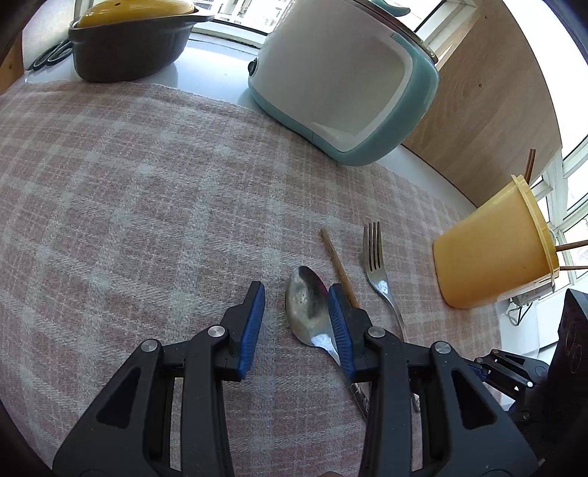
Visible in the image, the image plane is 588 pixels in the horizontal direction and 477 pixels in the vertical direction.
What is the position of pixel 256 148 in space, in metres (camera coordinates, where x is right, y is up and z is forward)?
(-0.032, 0.069, 0.178)

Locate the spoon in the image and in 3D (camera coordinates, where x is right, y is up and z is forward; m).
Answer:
[307,305], at (0.007, -0.044, 0.131)

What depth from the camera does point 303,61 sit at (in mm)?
153

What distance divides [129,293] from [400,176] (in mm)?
325

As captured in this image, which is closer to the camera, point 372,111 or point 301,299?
point 301,299

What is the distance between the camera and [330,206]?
0.611 feet

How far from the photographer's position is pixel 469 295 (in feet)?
0.60

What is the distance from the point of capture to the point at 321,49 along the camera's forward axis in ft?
0.45

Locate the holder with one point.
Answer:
(493, 253)

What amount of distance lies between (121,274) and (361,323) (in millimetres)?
121

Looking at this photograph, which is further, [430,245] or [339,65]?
[430,245]

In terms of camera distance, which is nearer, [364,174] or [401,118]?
[401,118]

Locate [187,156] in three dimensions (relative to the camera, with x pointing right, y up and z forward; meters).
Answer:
(-0.078, 0.054, 0.145)

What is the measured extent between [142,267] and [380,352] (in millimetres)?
119

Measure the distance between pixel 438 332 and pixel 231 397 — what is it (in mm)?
203

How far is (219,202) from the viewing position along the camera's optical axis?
0.14 m

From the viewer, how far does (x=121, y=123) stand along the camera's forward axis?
12.8 cm

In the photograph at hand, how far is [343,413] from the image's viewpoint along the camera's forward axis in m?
0.11

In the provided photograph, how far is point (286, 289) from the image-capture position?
5.26 inches
